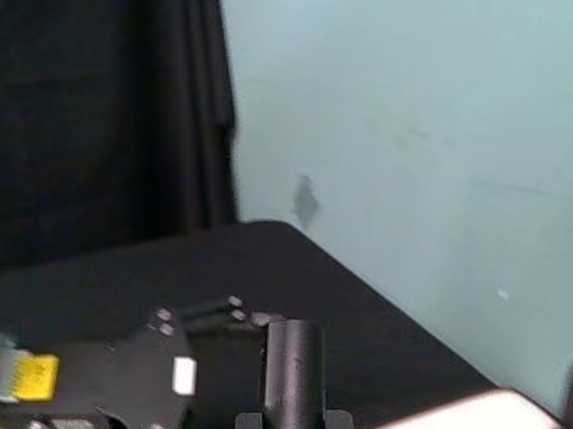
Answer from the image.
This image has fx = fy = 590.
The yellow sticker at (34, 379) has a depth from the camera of 29.1cm.
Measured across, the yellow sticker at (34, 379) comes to 2.1cm.
